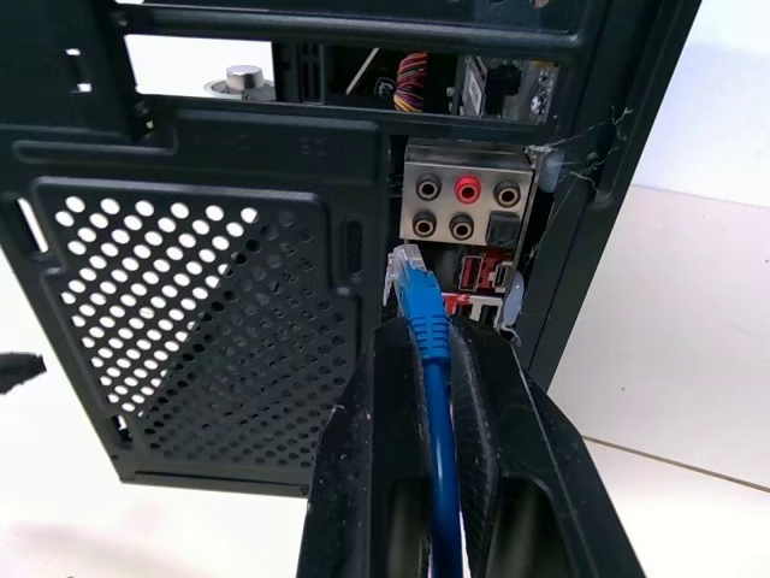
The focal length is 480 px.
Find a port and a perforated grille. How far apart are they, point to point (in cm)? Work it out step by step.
Port: at (466, 187), depth: about 13.2 cm
Perforated grille: at (212, 328), depth: about 16.7 cm
Gap in the image plane: about 9.3 cm
Depth gap = 16.7 - 13.2 = 3.5 cm
Straight-line distance = sqrt(gap in the image plane^2 + depth gap^2) = sqrt(9.3^2 + 3.5^2) = 9.9 cm
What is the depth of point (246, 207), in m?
0.14
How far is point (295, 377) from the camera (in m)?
0.18
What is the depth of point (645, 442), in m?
0.26
